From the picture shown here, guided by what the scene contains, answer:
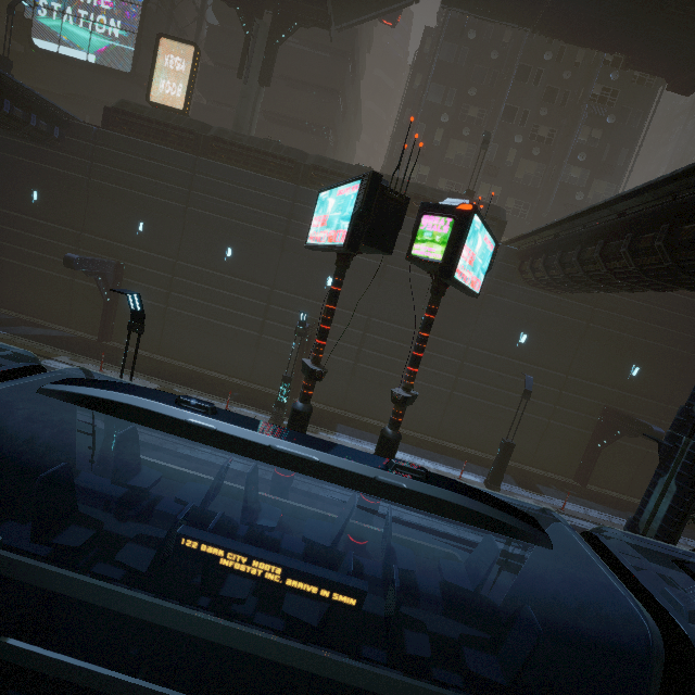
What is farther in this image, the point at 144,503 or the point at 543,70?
the point at 543,70

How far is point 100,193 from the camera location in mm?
20312

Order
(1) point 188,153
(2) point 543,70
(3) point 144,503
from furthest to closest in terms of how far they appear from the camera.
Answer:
(2) point 543,70, (1) point 188,153, (3) point 144,503

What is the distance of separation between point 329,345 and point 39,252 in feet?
61.3

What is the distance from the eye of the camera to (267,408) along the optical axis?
18297 mm

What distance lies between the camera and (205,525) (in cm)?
510

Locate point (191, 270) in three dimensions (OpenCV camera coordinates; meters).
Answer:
(-9.25, -4.54, 20.62)

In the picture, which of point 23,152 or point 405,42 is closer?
point 23,152

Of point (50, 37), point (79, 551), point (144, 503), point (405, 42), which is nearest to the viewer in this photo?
point (79, 551)

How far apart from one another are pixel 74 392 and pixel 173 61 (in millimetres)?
41789

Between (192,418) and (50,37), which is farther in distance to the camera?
(50,37)

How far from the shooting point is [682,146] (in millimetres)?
60812

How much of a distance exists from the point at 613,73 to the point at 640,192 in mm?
25875

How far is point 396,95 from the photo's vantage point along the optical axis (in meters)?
78.1

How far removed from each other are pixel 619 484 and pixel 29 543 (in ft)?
88.9

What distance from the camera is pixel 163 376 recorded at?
18562mm

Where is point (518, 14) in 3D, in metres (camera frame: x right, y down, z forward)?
(10.58, -20.59, 21.50)

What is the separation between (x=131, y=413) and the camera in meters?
4.13

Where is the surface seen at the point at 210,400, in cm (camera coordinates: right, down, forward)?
(-686, 263, 1736)

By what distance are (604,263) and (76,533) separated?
15427mm

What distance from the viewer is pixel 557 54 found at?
27.9 meters

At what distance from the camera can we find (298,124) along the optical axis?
30.4 metres

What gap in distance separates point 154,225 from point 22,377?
1856 cm
